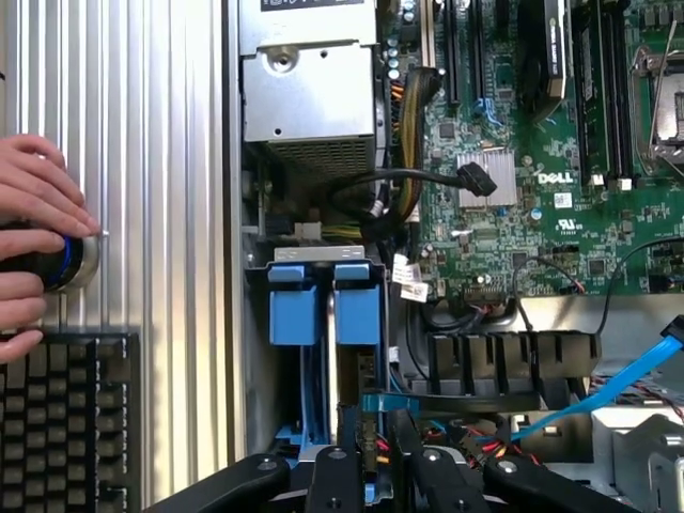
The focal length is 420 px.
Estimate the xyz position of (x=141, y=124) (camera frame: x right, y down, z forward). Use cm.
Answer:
(-18.7, -12.8, 39.1)

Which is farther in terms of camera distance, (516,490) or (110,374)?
(110,374)

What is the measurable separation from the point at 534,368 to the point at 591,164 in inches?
6.63

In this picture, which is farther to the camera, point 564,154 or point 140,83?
point 140,83

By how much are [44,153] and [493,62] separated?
38.9 cm

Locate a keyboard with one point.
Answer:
[64, 422]

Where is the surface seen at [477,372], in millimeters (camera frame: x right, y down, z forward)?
(83, 68, 257)

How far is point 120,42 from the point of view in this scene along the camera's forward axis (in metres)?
0.397

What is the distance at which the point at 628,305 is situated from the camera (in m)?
0.333

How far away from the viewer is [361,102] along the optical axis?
0.198 metres

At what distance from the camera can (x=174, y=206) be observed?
0.384m

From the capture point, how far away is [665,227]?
1.063 feet

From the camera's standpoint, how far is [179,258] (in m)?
0.381

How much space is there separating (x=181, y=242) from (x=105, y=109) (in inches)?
5.88

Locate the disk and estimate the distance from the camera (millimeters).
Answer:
(359,320), 204 millimeters

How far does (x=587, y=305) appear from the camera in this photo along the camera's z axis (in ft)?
1.116

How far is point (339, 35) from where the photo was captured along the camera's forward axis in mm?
200

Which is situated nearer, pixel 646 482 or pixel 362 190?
pixel 646 482

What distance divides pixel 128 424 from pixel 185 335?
0.086 metres
